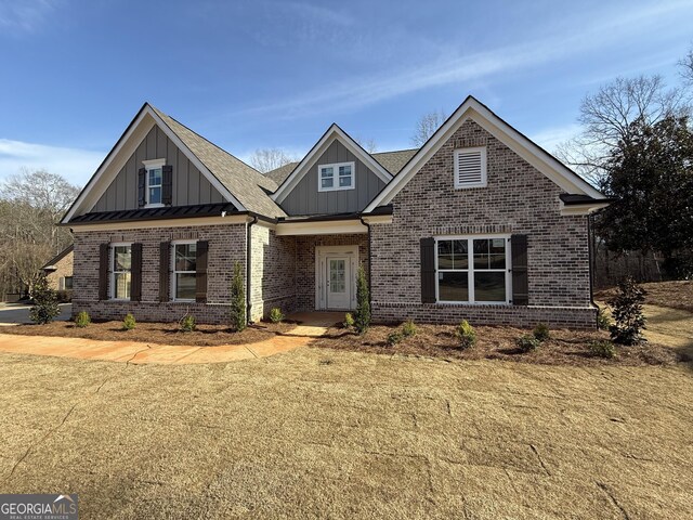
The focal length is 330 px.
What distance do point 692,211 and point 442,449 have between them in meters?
21.2

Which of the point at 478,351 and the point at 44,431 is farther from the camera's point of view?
the point at 478,351

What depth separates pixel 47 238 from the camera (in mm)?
31141

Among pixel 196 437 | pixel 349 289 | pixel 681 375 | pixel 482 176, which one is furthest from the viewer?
pixel 349 289

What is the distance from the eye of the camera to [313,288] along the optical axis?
13.2 meters

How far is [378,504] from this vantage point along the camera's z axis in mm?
2662

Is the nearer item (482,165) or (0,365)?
(0,365)

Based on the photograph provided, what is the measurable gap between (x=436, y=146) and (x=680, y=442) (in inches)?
319

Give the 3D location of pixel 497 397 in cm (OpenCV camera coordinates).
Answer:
(218, 198, 484)

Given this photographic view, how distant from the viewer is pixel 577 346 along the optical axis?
7195mm

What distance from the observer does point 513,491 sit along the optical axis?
2.82 meters

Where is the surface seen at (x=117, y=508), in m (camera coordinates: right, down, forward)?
(-1.79, 1.94, 2.61)

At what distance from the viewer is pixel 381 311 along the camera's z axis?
10.0m

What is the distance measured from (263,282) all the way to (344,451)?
8.23m

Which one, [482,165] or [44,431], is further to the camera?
[482,165]

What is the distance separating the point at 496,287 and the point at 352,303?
215 inches

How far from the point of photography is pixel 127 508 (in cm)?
262

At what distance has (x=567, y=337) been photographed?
779 centimetres

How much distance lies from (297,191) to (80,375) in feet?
29.8

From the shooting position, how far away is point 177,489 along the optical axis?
2.86m

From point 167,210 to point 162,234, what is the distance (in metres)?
0.82

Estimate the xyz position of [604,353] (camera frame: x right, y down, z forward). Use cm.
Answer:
(497, 180, 645)

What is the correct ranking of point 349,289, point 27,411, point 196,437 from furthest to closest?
point 349,289
point 27,411
point 196,437
